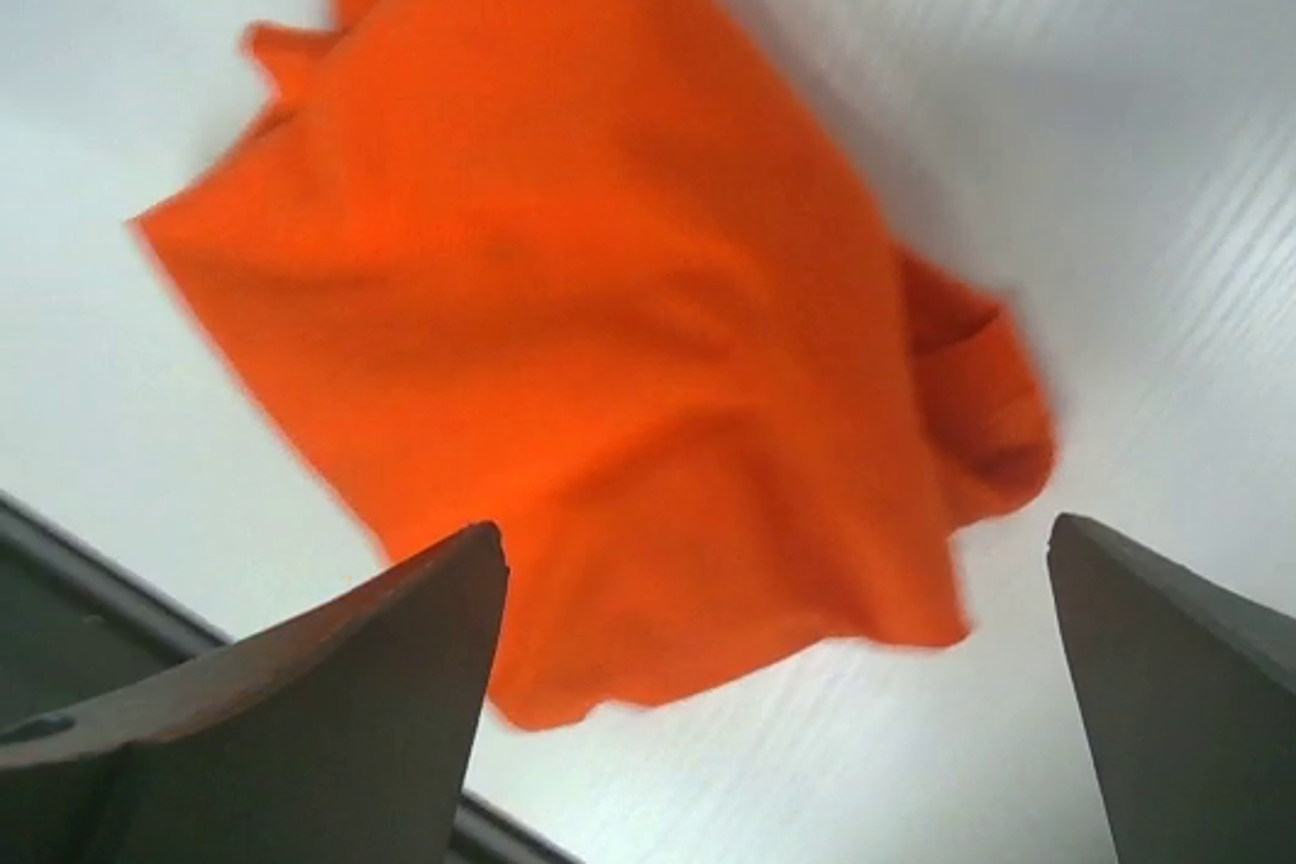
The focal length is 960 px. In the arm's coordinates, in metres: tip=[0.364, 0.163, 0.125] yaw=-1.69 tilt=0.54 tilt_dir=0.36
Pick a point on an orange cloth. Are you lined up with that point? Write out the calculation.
Orange cloth: pixel (533, 259)
Where the gripper would land: (868, 379)
Error right in the picture ≈ -0.088 m
Error up in the picture ≈ 0.021 m
Picture right, in the arm's axes = (cos(yaw), sin(yaw)) = (cos(-1.69), sin(-1.69)) = (-0.119, -0.993)
Picture up, in the arm's axes = (-sin(yaw), cos(yaw)) = (0.993, -0.119)
Move = error right × picture right + error up × picture up = -0.088 × (-0.119, -0.993) + 0.021 × (0.993, -0.119) = (0.031, 0.085) m
Target = tip + move = (0.364, 0.163) + (0.031, 0.085) = (0.395, 0.248) m
Distance to move = √(0.031² + 0.085²) = 0.090 m
Lined up (within 0.02 m)? 0.090 ≥ 0.02, so no
